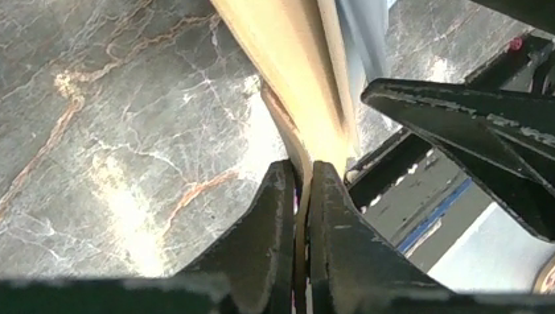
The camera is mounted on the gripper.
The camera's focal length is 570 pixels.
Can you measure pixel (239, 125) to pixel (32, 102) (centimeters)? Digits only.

7.7

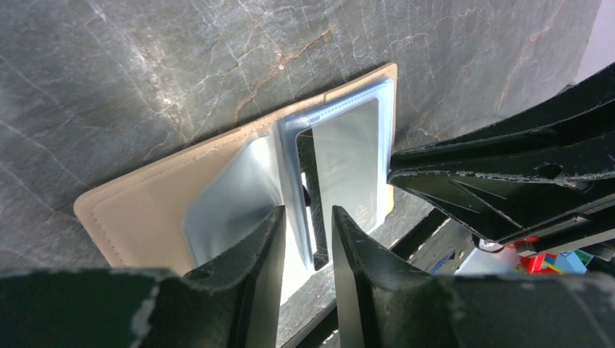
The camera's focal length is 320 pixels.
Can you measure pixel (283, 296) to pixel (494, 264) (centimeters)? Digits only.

53.4

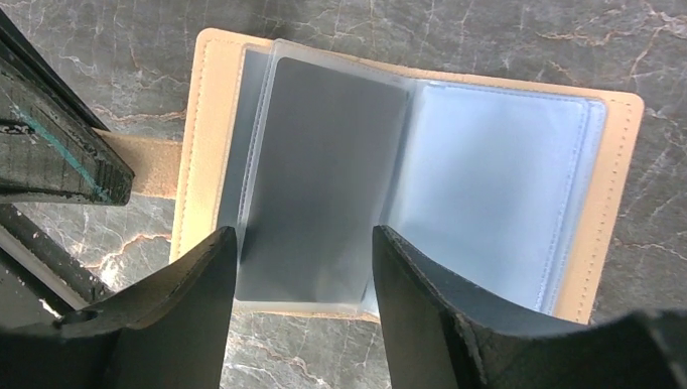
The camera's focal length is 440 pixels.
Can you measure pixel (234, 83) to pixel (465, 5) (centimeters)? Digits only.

9.1

